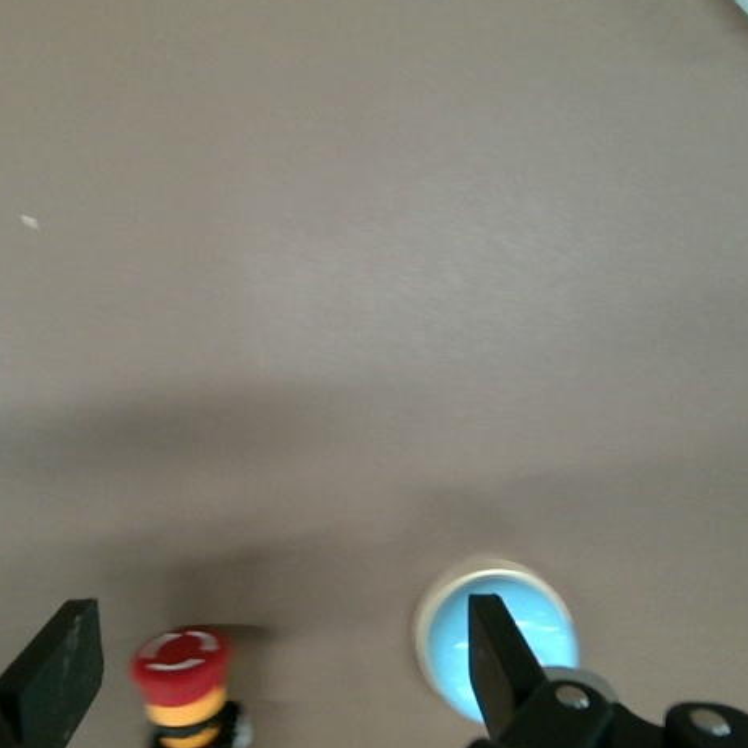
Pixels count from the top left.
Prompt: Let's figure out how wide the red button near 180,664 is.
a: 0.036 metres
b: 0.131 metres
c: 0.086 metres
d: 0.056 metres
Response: a

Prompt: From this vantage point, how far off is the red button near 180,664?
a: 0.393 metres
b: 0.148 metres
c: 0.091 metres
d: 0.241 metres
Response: d

